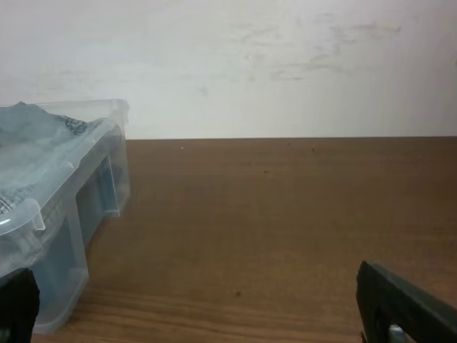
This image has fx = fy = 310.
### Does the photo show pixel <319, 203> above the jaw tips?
Yes.

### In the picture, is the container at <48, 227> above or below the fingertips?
In the picture, the container at <48, 227> is above the fingertips.

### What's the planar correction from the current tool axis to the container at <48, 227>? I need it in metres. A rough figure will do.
It's 0.11 m left and 0.07 m down in the gripper's frame.

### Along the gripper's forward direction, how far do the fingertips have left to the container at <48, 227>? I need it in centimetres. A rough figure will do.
Estimated 13 cm.

